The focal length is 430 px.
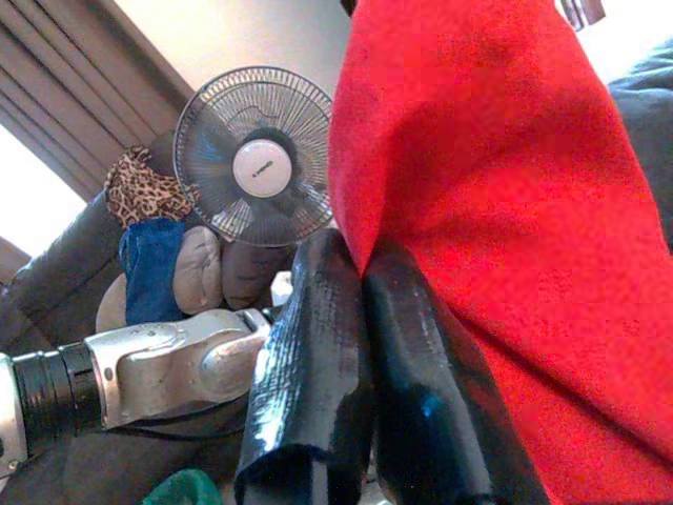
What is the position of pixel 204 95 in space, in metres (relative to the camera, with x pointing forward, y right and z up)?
(0.730, -0.229, 0.264)

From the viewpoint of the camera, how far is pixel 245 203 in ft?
2.66

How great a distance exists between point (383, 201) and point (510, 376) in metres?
0.05

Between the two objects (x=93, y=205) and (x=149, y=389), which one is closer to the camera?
(x=149, y=389)

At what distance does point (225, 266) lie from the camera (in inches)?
45.49

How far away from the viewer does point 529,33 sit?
0.277 feet

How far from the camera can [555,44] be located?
8.7 centimetres

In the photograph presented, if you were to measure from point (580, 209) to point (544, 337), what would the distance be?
0.03m

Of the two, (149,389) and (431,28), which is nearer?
(431,28)

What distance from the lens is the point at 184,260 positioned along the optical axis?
114.6 cm

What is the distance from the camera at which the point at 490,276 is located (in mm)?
97

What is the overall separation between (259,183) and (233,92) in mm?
166

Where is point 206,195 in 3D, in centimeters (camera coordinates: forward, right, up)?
(78.7, -24.3, 9.8)

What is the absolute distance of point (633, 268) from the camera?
0.10 meters

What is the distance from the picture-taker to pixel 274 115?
0.78 m

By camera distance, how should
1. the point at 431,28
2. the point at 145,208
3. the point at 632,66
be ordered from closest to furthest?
the point at 431,28 → the point at 632,66 → the point at 145,208

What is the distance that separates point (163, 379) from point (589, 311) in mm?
251

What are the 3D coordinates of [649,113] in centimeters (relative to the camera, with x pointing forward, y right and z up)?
(40.5, 30.3, 13.0)

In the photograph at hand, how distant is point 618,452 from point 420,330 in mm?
62

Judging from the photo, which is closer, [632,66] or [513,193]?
[513,193]

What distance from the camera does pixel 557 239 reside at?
0.10 m

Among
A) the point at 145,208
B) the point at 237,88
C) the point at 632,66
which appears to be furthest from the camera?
the point at 145,208
